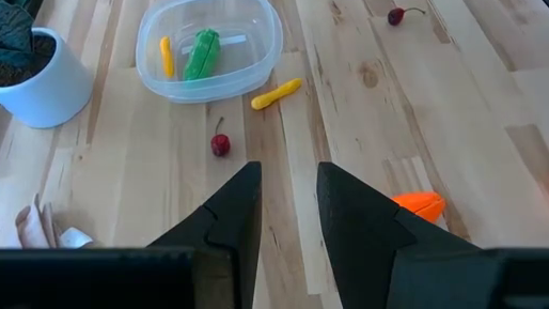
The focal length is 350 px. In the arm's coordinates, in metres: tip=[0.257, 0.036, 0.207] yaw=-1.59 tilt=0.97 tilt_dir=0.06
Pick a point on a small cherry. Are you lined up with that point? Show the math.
Small cherry: at (395, 15)
Going straight down, the gripper lands at: (309, 295)
Offset right in the image ≈ 0.137 m
Offset up in the image ≈ 0.323 m
Image right, in the arm's axes = (cos(yaw), sin(yaw)) = (cos(-1.59), sin(-1.59)) = (-0.019, -1.000)
Image up, in the arm's axes = (-sin(yaw), cos(yaw)) = (1.000, -0.019)
Move = offset right × image right + offset up × image up = 0.137 × (-0.019, -1.000) + 0.323 × (1.000, -0.019) = (0.320, -0.143) m
Goal = tip + move = (0.257, 0.036) + (0.320, -0.143) = (0.577, -0.107) m
Length of the move = √(0.320² + (-0.143)²) = 0.350 m
Lined up (within 0.02 m)? 0.350 ≥ 0.02, so no
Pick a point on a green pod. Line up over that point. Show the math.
Green pod: at (201, 63)
Going straight down, the gripper lands at: (309, 295)
Offset right in the image ≈ -0.113 m
Offset up in the image ≈ 0.258 m
Image right, in the arm's axes = (cos(yaw), sin(yaw)) = (cos(-1.59), sin(-1.59)) = (-0.019, -1.000)
Image up, in the arm's axes = (-sin(yaw), cos(yaw)) = (1.000, -0.019)
Move = offset right × image right + offset up × image up = -0.113 × (-0.019, -1.000) + 0.258 × (1.000, -0.019) = (0.260, 0.108) m
Goal = tip + move = (0.257, 0.036) + (0.260, 0.108) = (0.517, 0.144) m
Length of the move = √(0.260² + 0.108²) = 0.282 m
Lined up already (within 0.02 m)? 0.282 ≥ 0.02, so no
